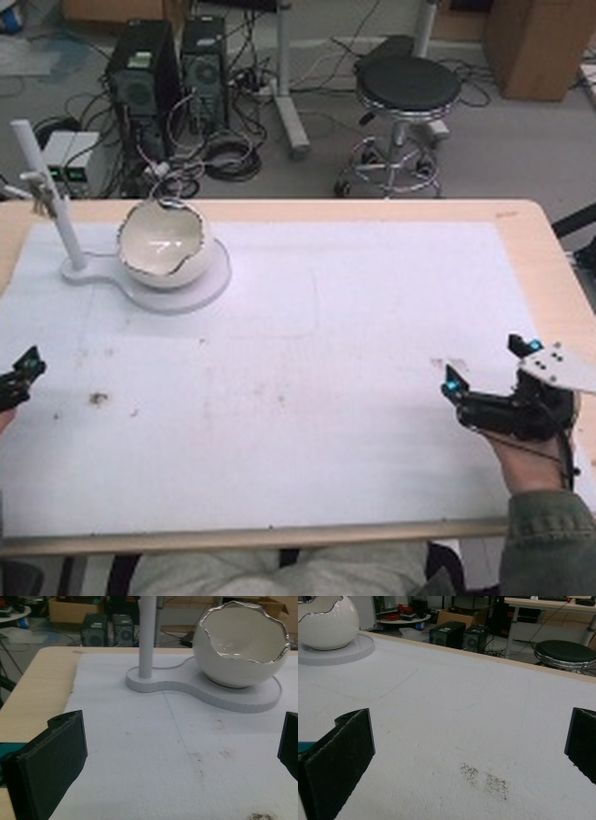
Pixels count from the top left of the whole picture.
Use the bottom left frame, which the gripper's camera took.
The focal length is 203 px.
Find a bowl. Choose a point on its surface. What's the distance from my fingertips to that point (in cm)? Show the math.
Where the fingertips would meet: at (179, 721), depth ≈ 11.4 cm
Bowl: at (242, 647), depth ≈ 34.7 cm
Forward = object depth − fingertip depth = 34.7 − 11.4 = 23.3 cm
Right of the fingertips ≈ 12.9 cm
Down from the fingertips ≈ -11.1 cm
Distance = √(forward² + right² + down²) = √(23.3² + 12.9² + (-11.1)²) = 28.9 cm
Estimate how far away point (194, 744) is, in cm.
22.9
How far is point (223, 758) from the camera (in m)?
0.22
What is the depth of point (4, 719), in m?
0.26
